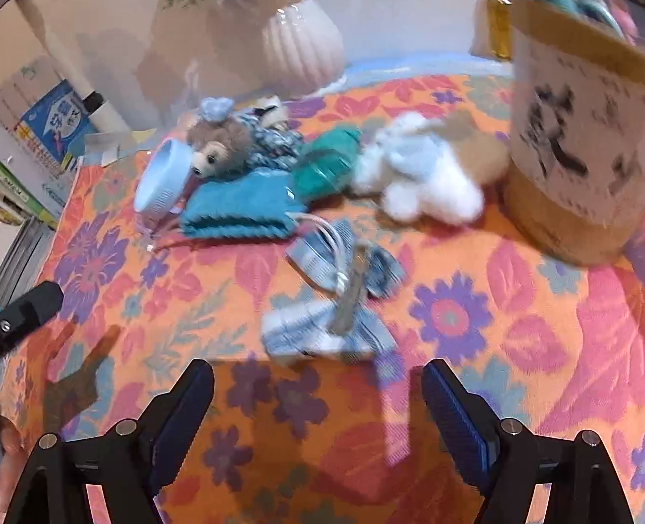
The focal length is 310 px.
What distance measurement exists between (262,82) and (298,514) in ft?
1.642

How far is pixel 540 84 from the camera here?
0.276 feet

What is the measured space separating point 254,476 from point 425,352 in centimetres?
9.8

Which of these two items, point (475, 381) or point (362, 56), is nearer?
point (475, 381)

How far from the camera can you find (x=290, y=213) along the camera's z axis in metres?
0.181

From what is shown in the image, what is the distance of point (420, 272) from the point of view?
6.03 inches

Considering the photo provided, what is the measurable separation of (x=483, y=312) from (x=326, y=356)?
78mm

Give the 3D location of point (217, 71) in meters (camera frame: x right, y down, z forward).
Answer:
(-0.160, -0.299, 0.392)

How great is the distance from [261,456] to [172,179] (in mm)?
189

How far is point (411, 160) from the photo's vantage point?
0.150m

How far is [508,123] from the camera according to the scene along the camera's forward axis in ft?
0.665

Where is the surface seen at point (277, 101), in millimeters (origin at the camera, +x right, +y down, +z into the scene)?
(-43, -158, 272)

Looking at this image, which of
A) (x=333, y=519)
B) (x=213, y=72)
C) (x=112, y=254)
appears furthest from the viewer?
(x=213, y=72)

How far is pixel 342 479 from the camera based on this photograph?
10.5 centimetres

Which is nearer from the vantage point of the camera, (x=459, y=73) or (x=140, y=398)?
(x=140, y=398)

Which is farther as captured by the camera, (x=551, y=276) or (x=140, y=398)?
(x=140, y=398)

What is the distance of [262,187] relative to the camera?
8.01 inches

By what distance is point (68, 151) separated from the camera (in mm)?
373

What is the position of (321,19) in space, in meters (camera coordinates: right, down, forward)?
(0.001, -0.260, 0.252)

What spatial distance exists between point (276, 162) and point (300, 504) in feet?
0.724

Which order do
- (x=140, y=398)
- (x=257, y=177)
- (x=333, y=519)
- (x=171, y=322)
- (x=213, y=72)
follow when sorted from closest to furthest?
(x=333, y=519) < (x=140, y=398) < (x=171, y=322) < (x=257, y=177) < (x=213, y=72)

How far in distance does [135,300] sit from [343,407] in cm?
18.0

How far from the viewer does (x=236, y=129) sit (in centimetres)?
19.5
